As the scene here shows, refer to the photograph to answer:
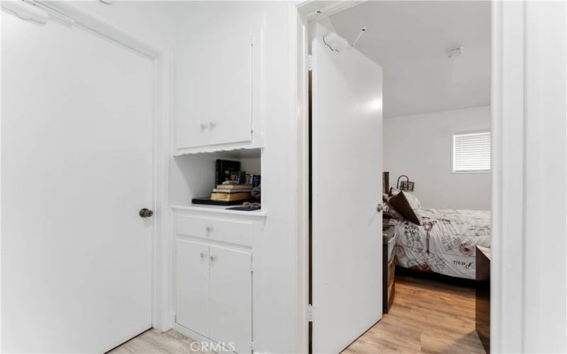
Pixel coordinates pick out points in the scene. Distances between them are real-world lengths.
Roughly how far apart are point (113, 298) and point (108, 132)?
1044 millimetres

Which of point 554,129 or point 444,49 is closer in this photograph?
point 554,129

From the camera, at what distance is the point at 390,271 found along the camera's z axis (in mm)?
2143

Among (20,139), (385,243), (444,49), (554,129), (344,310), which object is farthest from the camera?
(444,49)

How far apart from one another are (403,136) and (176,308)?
196 inches

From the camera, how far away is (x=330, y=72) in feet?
4.89

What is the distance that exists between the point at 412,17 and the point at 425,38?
0.41 meters

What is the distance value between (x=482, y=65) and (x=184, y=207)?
3.42 m

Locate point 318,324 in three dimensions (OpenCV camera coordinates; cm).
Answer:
(20, 82, 140)

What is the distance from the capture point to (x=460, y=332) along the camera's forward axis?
180cm

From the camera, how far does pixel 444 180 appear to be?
4742 millimetres

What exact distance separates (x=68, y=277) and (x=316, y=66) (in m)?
1.81

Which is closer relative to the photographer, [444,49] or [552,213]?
[552,213]

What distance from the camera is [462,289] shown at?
2.51 meters

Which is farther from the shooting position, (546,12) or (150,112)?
(150,112)

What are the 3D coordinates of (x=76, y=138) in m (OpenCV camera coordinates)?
(-1.18, -0.22, 1.42)

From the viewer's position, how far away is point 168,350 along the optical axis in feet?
5.09

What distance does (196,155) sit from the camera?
1952 millimetres

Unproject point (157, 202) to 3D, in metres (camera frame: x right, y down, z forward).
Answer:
(-0.89, 0.18, 1.78)

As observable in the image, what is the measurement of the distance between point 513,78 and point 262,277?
1357mm

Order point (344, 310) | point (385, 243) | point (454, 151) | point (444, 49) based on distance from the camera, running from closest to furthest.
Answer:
point (344, 310) → point (385, 243) → point (444, 49) → point (454, 151)

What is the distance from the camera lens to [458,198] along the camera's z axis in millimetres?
4605

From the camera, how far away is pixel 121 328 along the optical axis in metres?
1.61
